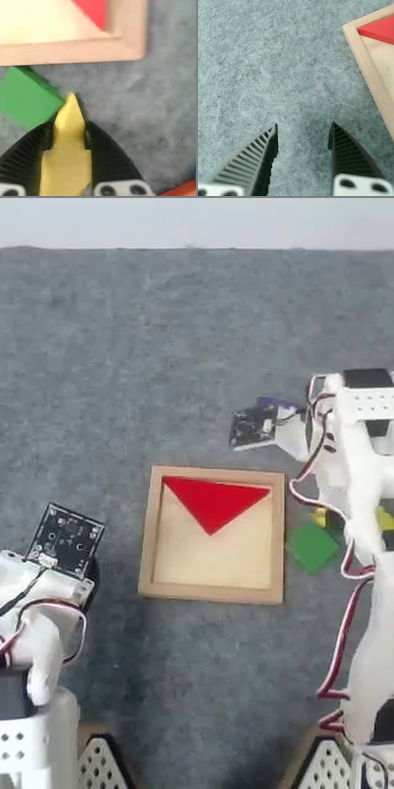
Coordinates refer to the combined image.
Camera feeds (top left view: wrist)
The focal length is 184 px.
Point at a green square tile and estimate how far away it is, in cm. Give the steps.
Location: (24, 102)
Opposite edges: (1, 83), (52, 114)
Span in the image = √((52 - 1)² + (114 - 83)²) = 60 px
True span ≈ 3.7 cm
Distance from the camera = focal length × true span / span in the image = 184 × 3.7 / 60 = 11.3 cm
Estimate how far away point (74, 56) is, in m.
0.097
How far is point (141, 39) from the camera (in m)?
0.087
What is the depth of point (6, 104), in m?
0.122
